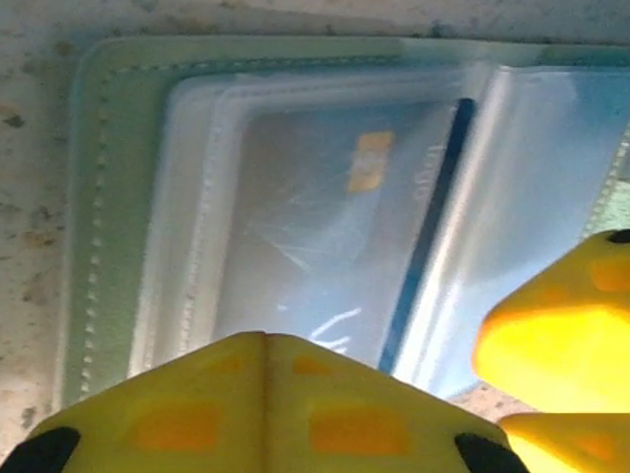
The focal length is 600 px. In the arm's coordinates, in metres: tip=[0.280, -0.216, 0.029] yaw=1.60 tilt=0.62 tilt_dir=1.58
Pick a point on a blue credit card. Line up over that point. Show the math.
Blue credit card: at (318, 211)
Going straight down, the gripper lands at: (215, 313)
Error right in the image ≈ 0.022 m
Error up in the image ≈ 0.013 m
Image right, in the arm's axes = (cos(yaw), sin(yaw)) = (cos(1.60), sin(1.60)) = (-0.029, 1.000)
Image up, in the arm's axes = (-sin(yaw), cos(yaw)) = (-1.000, -0.029)
Move = error right × image right + error up × image up = 0.022 × (-0.029, 1.000) + 0.013 × (-1.000, -0.029) = (-0.014, 0.022) m
New position = tip + move = (0.280, -0.216) + (-0.014, 0.022) = (0.266, -0.194) m
Distance to move = √((-0.014)² + 0.022²) = 0.026 m
Lined up before the move (within 0.02 m)? 0.026 ≥ 0.02, so no
